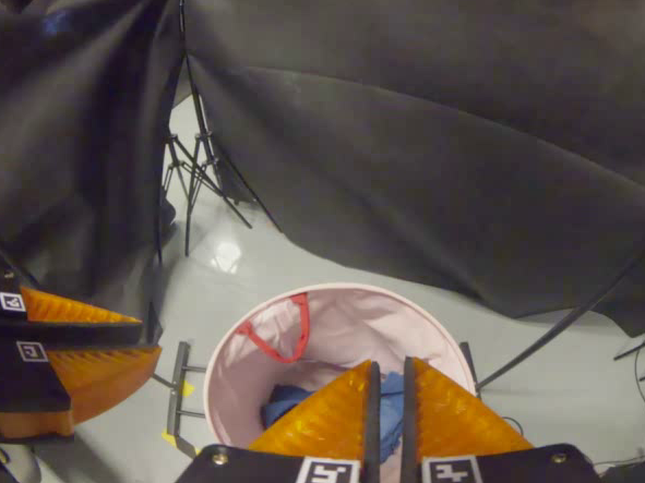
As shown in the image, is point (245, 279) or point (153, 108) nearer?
point (153, 108)

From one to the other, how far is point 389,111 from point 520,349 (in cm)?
81.0

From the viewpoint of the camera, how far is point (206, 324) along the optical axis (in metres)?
0.967

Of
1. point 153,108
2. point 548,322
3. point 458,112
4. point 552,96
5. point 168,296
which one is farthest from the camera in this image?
point 168,296

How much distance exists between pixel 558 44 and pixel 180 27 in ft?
2.532

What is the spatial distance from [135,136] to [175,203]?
0.468m

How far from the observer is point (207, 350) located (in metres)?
0.924

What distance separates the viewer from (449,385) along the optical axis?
11.3 cm

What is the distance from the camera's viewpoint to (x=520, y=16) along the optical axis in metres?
0.332

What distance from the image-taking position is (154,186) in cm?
87.2

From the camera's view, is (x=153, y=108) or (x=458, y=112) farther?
(x=153, y=108)

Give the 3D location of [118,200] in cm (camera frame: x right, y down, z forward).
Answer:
(-52.6, -10.7, 77.0)

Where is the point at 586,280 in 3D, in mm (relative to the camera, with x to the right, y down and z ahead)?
(599, 115, 630)

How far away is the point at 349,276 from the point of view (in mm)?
1033

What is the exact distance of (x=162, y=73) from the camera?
65.8 centimetres

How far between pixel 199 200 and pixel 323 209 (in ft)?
1.801

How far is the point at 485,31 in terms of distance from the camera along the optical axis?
0.378 meters

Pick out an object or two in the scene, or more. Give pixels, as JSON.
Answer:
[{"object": "hamper", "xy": [389, 330]}]
